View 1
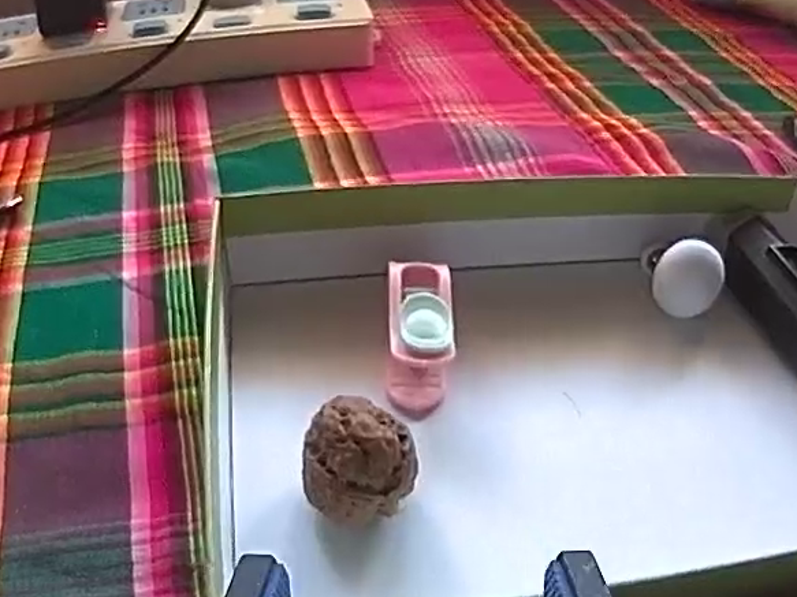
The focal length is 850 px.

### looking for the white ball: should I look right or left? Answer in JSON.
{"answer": "right"}

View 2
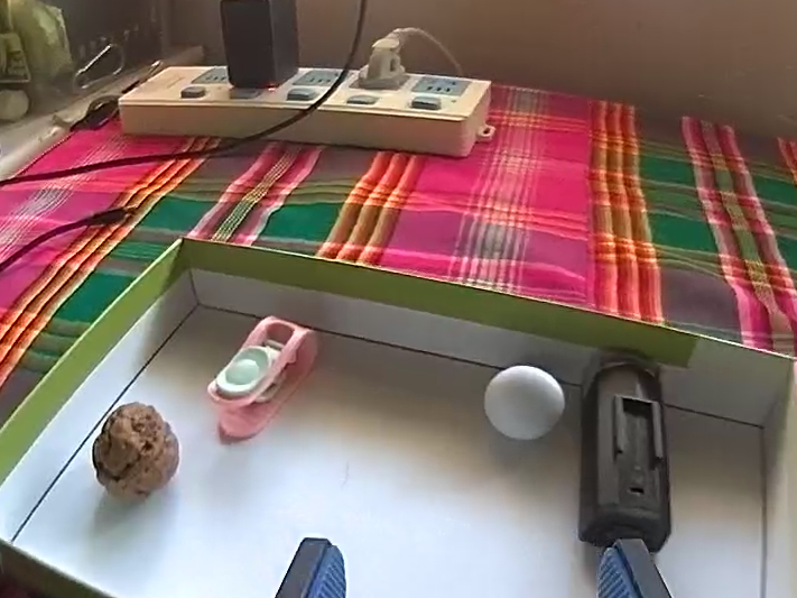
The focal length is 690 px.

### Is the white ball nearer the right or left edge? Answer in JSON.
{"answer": "right"}

